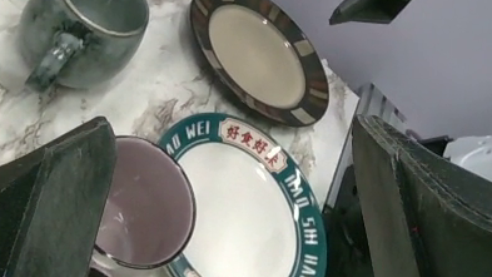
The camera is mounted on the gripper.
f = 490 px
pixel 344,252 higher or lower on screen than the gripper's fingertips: Lower
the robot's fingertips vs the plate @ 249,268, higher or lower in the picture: Higher
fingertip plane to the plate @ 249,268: 5.8 cm
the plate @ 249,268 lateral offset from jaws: Right by 0.2 cm
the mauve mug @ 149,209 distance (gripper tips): 24.0 cm
